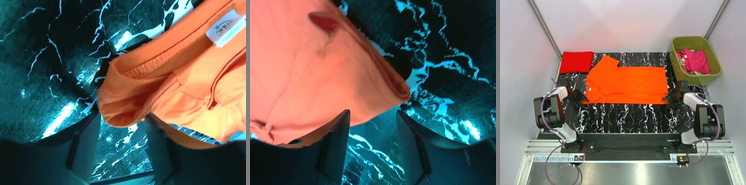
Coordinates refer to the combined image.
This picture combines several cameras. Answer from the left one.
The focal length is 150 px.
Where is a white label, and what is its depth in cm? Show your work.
Position in the image: (227, 33)
Opposite edges: (220, 19), (234, 35)
Span in the image = sqrt((234 - 220)^2 + (35 - 19)^2) = 21 px
True span: about 1.7 cm
Distance = focal length * true span / span in the image = 150 * 1.7 / 21 = 12.1 cm
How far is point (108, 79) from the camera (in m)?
0.113
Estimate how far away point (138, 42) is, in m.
0.110
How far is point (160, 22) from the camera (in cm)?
10.5
